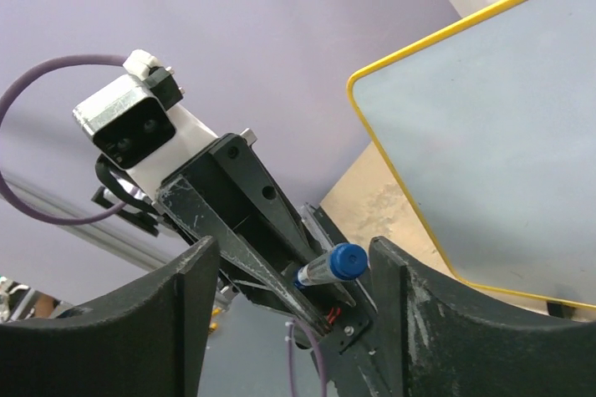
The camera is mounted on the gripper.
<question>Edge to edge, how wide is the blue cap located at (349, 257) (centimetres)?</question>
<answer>Looks like 1.1 centimetres.</answer>
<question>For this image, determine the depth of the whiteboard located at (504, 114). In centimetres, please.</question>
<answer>About 25.4 centimetres.</answer>
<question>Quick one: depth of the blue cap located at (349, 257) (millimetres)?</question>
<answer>It's about 100 millimetres away.</answer>
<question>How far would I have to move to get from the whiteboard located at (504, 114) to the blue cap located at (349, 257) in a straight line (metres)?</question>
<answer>Looks like 0.216 metres.</answer>
